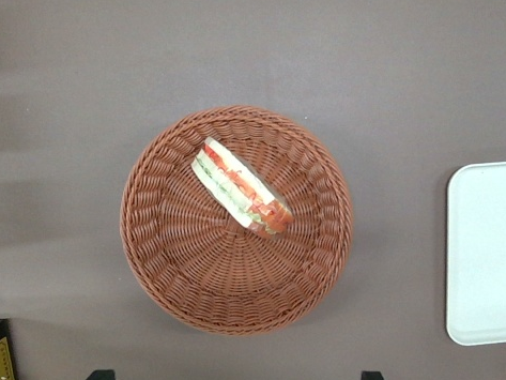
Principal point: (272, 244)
1. What would the coordinates of the sandwich be in the camera's reference frame (x right, y down, z forward), in inches?
(-1.4, -2.5, 18.2)
